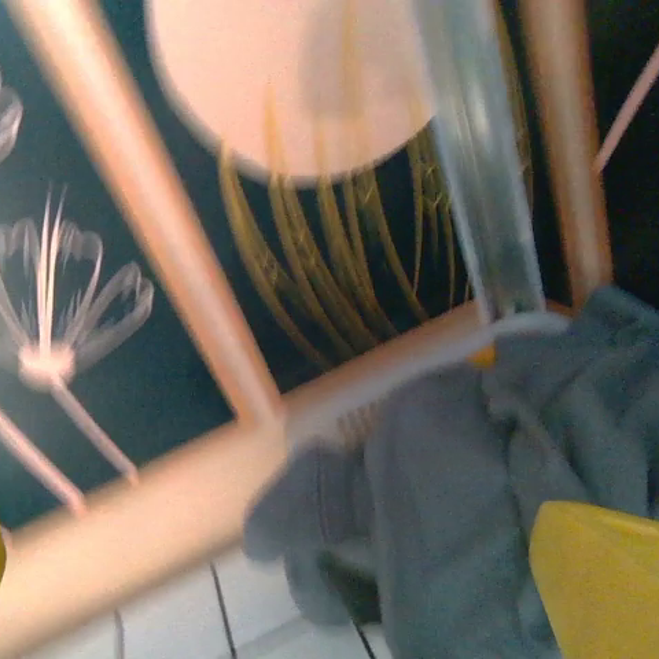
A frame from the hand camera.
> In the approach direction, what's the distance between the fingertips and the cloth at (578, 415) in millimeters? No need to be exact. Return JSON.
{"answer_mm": 174}
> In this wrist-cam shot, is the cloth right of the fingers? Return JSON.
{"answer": true}
